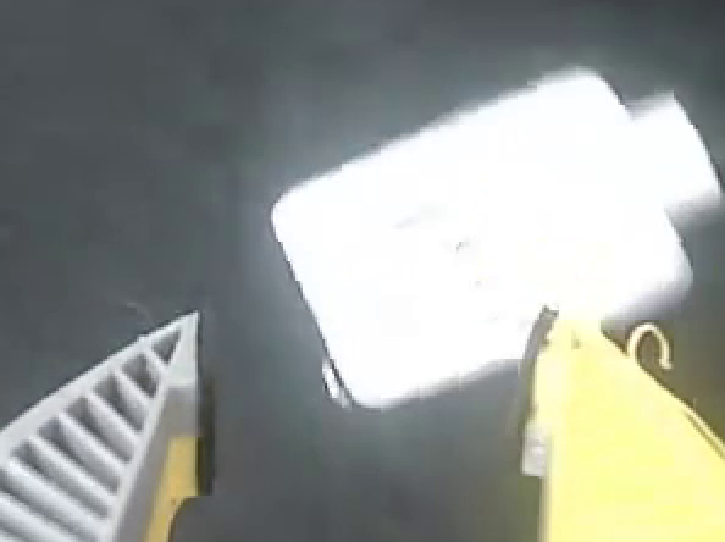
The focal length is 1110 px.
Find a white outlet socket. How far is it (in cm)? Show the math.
Pixel: (489, 257)
Opposite edges: (308, 304), (707, 151)
Apparent span = √((707 − 308)² + (304 − 151)²) = 427 px
Real span ≈ 6.1 cm
Distance = focal length × real span ÷ apparent span = 1110 × 6.1 ÷ 427 = 15.9 cm
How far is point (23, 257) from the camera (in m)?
0.173
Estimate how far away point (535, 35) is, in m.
0.152
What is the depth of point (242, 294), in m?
0.167
